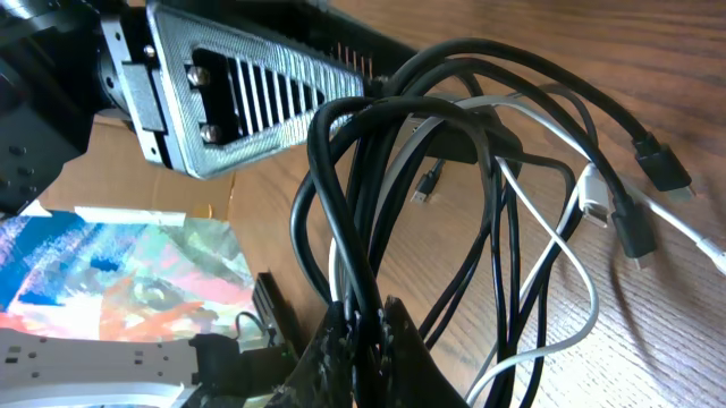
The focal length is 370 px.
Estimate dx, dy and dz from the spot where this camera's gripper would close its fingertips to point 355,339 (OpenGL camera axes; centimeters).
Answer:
(-0.1, 0.3, 0.9)

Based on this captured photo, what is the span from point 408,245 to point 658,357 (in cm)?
21.7

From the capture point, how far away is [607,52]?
0.778 ft

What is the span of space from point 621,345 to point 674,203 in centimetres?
8.8

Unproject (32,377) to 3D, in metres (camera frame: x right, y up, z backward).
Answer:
(-0.316, -0.170, -0.353)

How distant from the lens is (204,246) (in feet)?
3.400

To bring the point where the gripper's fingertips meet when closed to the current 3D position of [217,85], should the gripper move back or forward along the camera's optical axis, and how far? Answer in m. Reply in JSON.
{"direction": "forward", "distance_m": 0.039}

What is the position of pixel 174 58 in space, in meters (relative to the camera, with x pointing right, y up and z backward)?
(-0.064, 0.050, -0.126)

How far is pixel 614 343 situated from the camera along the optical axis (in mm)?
219

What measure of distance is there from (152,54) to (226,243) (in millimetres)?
987

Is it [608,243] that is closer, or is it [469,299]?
[608,243]

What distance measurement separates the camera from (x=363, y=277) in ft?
0.275

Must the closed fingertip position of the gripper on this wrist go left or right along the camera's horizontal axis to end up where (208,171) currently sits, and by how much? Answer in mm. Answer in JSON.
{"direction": "left", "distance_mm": 60}

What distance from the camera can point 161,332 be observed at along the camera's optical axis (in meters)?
1.070

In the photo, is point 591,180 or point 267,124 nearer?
point 267,124

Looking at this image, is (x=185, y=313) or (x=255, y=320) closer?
(x=255, y=320)

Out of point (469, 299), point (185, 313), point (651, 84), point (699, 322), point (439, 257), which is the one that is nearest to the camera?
point (699, 322)

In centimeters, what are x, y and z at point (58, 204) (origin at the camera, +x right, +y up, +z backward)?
(-68.1, -0.5, -82.3)

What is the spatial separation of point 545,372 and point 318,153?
0.824 ft

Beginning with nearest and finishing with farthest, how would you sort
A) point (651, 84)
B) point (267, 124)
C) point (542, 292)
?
point (267, 124)
point (651, 84)
point (542, 292)

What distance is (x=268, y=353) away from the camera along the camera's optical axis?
0.514m

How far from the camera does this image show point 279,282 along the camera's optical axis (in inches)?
25.78

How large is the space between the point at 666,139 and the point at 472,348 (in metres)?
0.202

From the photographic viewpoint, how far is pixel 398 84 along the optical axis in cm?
12.0

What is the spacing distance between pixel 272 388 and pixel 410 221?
1.005 feet

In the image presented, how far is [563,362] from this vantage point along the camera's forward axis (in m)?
0.243

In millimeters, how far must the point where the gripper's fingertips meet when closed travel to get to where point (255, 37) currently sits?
100
